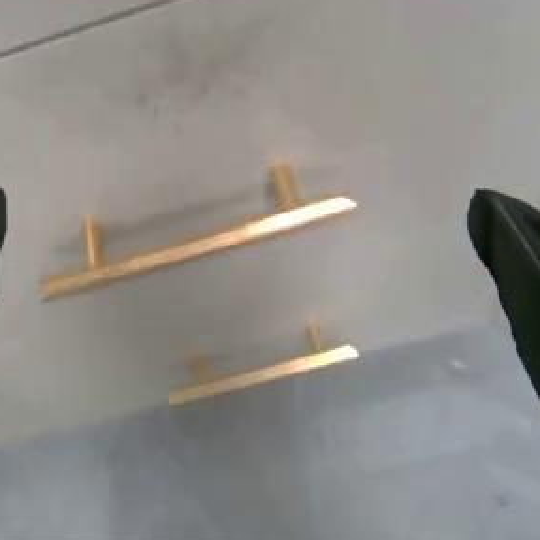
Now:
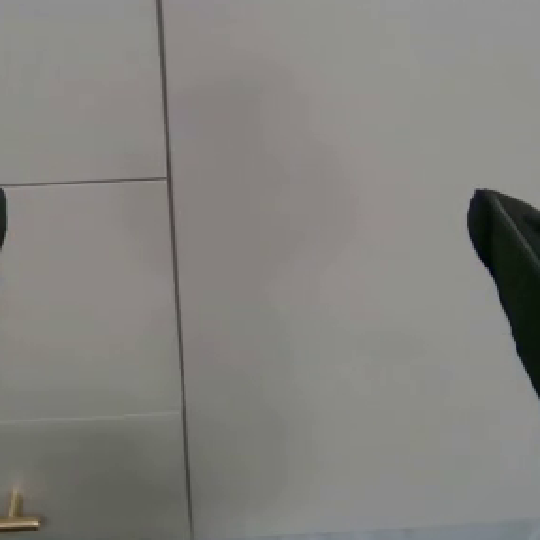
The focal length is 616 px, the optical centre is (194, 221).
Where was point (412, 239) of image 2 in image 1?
out of view
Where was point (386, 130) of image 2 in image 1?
out of view
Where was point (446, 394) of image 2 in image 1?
out of view
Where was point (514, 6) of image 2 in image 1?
out of view
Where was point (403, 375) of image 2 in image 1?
out of view
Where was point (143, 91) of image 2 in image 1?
out of view
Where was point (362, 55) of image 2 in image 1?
out of view
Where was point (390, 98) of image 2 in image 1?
out of view
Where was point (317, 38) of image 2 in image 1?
out of view
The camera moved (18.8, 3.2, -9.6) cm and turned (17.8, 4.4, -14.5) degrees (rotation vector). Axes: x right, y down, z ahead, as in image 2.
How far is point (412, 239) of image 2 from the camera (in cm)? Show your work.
In image 1: out of view, so can't triangulate
Depth by eye ≈ 37.8 cm
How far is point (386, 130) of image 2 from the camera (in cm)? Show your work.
In image 1: out of view, so can't triangulate
Depth by eye ≈ 32.6 cm
